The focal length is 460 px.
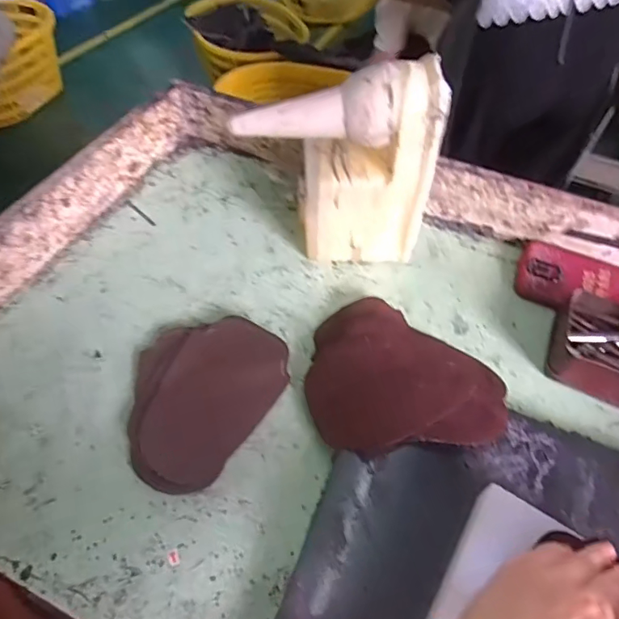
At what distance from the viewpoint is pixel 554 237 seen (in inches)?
21.02

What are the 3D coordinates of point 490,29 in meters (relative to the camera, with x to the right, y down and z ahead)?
(0.285, -0.441, 0.732)

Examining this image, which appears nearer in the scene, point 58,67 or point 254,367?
point 254,367

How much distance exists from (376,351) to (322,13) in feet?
8.507

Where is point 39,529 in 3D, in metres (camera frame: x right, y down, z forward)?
(-0.209, 0.171, 0.360)

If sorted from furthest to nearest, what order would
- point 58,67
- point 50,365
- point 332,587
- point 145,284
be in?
point 58,67 > point 145,284 > point 50,365 > point 332,587

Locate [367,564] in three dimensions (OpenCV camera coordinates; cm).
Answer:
(4.2, 18.4, 33.6)

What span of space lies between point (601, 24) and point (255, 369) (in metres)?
0.765

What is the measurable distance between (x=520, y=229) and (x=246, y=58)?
5.146ft

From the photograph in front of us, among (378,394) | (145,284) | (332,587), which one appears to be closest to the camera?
(332,587)

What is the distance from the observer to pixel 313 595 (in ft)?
1.060

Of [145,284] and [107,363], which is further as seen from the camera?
[145,284]

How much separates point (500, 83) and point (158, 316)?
68.2 cm

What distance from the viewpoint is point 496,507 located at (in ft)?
1.105

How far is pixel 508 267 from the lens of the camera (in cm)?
54.7

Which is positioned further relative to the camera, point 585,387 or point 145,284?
point 145,284

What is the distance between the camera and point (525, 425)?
40.4 centimetres

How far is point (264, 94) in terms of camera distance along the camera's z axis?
1634 mm

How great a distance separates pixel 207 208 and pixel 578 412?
1.520ft

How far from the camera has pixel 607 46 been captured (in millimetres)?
757

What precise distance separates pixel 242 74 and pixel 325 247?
4.413 feet

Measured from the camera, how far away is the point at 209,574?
1.145 ft

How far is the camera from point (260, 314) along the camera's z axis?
48.9 centimetres
